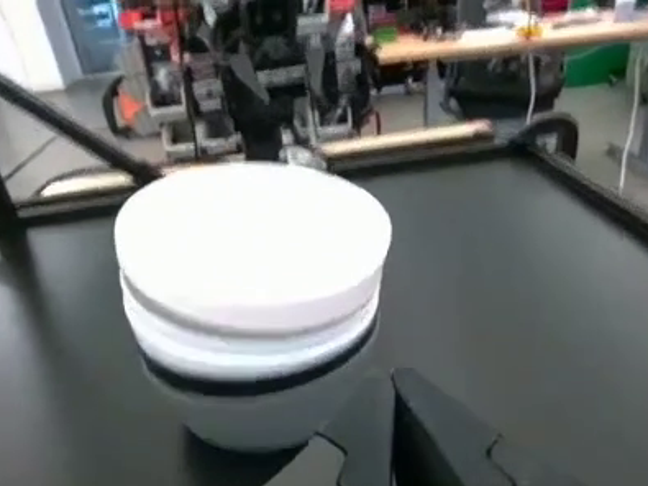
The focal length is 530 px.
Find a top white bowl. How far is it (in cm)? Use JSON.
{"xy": [253, 238], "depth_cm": 33.4}
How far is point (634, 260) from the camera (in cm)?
51.2
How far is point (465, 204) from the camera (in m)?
0.668
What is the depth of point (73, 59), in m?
4.582
